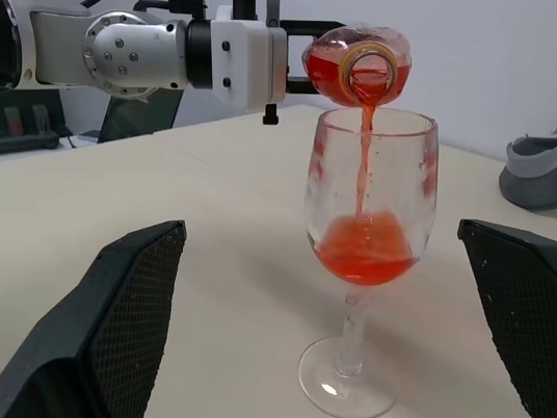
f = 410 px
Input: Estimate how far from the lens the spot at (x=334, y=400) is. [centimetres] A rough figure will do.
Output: The spot at (x=334, y=400) appears at a camera distance of 26 cm.
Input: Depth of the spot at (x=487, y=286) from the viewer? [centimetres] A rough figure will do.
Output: From where the picture was taken, the spot at (x=487, y=286) is about 9 cm away.
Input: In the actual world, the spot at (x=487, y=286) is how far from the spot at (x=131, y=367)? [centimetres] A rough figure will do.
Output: The straight-line distance between the spot at (x=487, y=286) and the spot at (x=131, y=367) is 7 cm.
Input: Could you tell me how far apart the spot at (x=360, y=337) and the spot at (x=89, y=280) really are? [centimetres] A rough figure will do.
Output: The 3D distance between the spot at (x=360, y=337) and the spot at (x=89, y=280) comes to 22 cm.
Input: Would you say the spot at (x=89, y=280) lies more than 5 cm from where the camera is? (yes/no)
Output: yes
